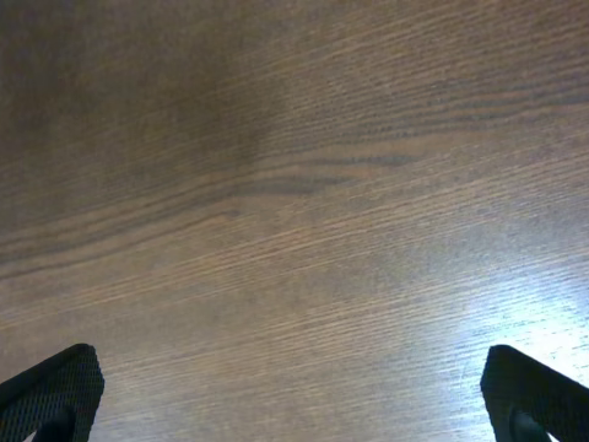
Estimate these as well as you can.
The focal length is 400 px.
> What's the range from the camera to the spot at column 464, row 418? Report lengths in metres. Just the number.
0.227
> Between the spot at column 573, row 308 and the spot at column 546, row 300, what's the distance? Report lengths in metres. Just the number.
0.015
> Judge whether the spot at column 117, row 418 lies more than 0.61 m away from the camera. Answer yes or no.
No.
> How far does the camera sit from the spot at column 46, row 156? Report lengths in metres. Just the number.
0.239
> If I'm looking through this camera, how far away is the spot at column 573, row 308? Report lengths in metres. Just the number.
0.214
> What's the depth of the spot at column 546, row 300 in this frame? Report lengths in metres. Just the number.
0.215
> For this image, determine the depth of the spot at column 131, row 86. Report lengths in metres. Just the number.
0.229
